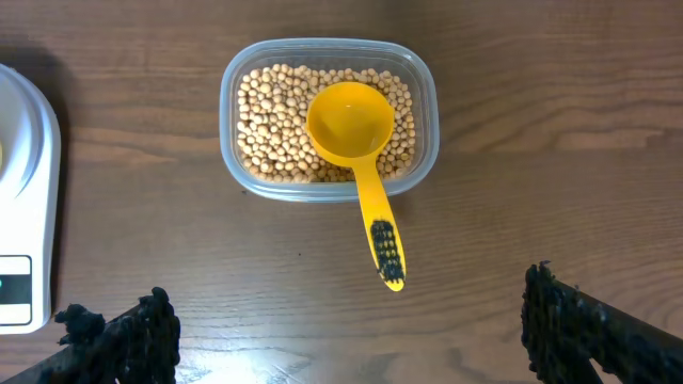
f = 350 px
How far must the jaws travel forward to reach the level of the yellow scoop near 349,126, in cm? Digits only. 19.5
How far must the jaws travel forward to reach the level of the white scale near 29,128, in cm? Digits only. 18.8
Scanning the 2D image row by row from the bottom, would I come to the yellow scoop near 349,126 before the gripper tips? no
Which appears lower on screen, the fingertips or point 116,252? the fingertips
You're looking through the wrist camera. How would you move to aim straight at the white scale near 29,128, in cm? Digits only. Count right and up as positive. (-24.1, +0.4)
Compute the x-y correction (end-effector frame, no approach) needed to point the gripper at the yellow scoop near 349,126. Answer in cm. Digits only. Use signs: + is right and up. (+0.7, +0.4)
